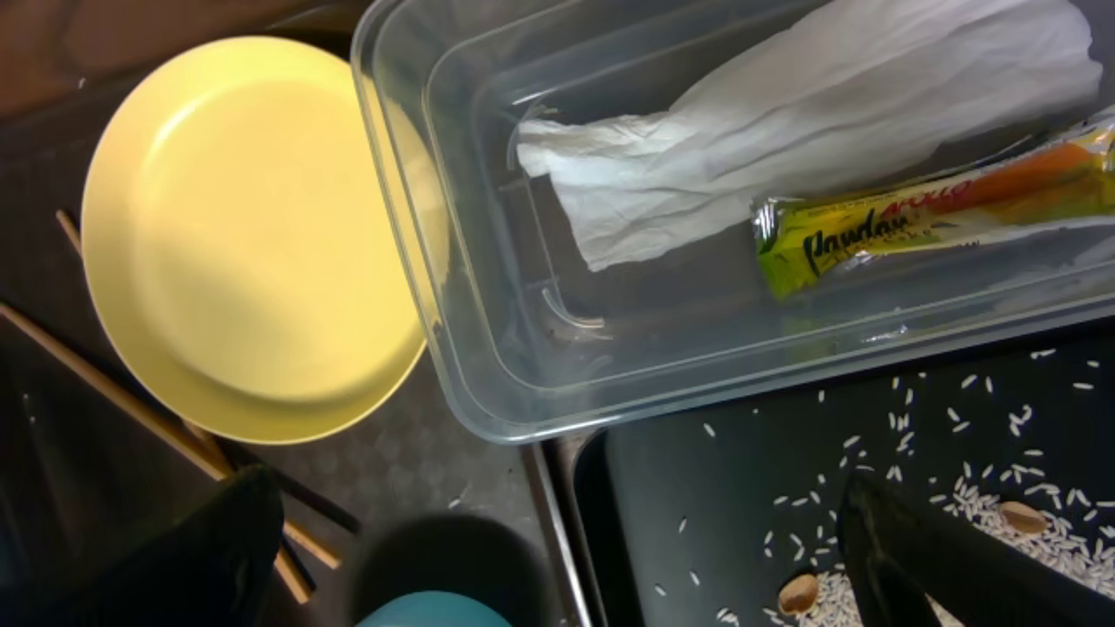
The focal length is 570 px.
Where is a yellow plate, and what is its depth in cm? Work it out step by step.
Position in the image: (246, 276)
Edges: (185, 54), (293, 440)
Size in the image = √((293 - 185)² + (440 - 54)²) = 401 px
Real size ≈ 18.4 cm
Depth = focal length · real size / size in the image = 570 · 18.4 / 401 = 26.2 cm
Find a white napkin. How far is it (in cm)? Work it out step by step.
Position in the image: (892, 75)
Edges: (781, 34), (841, 190)
Size in the image = √((841 - 781)² + (190 - 34)²) = 167 px
Real size ≈ 6.4 cm
Depth = focal length · real size / size in the image = 570 · 6.4 / 167 = 21.8 cm
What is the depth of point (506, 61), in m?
0.245
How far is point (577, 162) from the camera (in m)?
0.227
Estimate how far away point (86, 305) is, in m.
0.297
